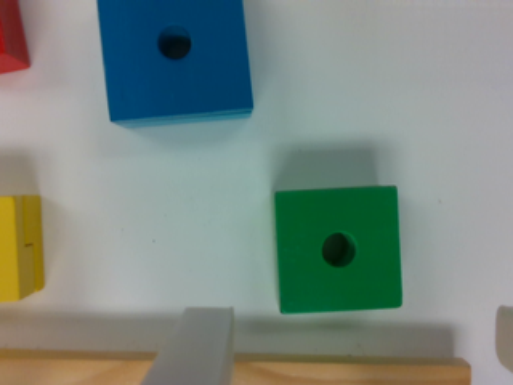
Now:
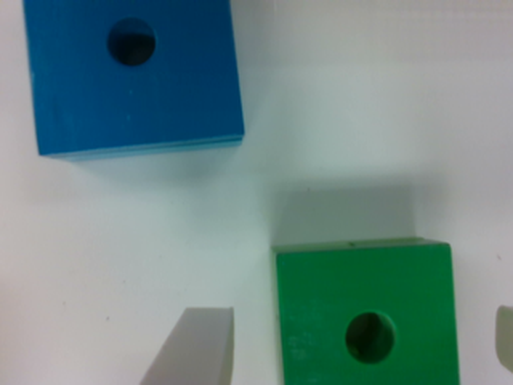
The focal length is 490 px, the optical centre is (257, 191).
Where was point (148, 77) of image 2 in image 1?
[186, 67]
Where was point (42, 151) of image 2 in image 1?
[113, 118]
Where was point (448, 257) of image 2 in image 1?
[394, 195]
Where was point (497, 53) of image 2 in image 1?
[442, 50]
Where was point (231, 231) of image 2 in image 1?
[243, 180]
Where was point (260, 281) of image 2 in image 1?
[264, 216]
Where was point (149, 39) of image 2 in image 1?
[187, 40]
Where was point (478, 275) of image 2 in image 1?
[424, 214]
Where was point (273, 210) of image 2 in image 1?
[273, 165]
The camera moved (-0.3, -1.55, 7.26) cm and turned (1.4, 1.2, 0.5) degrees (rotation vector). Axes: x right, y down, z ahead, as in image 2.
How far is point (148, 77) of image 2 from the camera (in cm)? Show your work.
Match in image 1: (186, 67)
Lens distortion: small
With the camera's turn undone = (186, 67) rotated by (-1.4, -1.2, -0.5) degrees = (175, 80)
Disparity in x = 175 − 148 = 27 px
Pixels from centre = 175 − 257 = -82 px
Depth = (focal length × move right − pixels from centre × move ahead) / disparity = (490 × (-0.3) − (-82) × 7.26) / 27 = (-147 − (-595.32)) / 27 = 448.32 / 27 = 16.6 cm
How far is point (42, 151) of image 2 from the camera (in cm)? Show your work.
Match in image 1: (113, 118)
Lens distortion: small
With the camera's turn undone = (113, 118) rotated by (-1.4, -1.2, -0.5) degrees = (102, 131)
Disparity in x = 102 − 42 = 60 px
Pixels from centre = 102 − 257 = -155 px
Depth = (focal length × move right − pixels from centre × move ahead) / disparity = (490 × (-0.3) − (-155) × 7.26) / 60 = (-147 − (-1125.3)) / 60 = 978.3 / 60 = 16.3 cm
